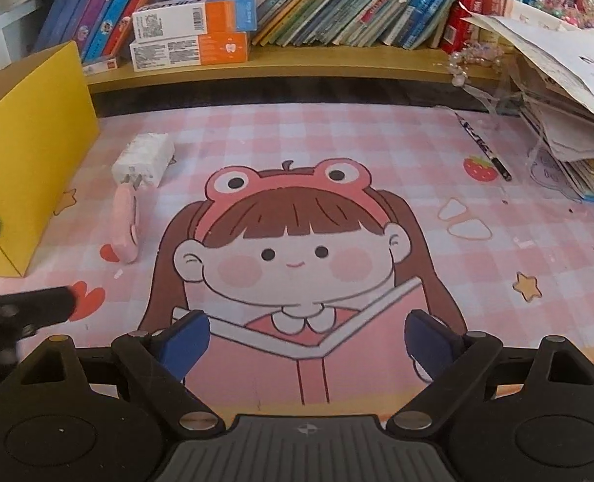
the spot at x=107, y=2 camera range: 35.5cm
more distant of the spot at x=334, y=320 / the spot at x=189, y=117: the spot at x=189, y=117
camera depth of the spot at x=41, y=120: 25.1cm
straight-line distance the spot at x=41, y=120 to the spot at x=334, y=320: 29.4cm
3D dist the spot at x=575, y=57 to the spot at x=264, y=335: 40.6cm
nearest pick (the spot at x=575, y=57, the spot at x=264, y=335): the spot at x=264, y=335
